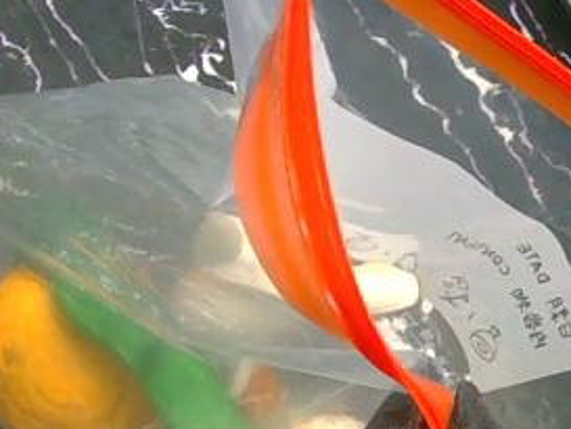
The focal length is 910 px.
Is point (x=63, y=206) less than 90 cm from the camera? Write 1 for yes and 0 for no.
1
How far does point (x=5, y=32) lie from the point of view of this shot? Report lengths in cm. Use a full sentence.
Seen from the camera, point (x=5, y=32) lies at a depth of 43.4 cm.
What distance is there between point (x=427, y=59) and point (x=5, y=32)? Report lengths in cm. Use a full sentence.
Between point (x=427, y=59) and point (x=5, y=32), the distance is 20.7 cm.
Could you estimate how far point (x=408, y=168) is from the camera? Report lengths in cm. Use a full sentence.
From the lens, point (x=408, y=168) is about 46.3 cm away.
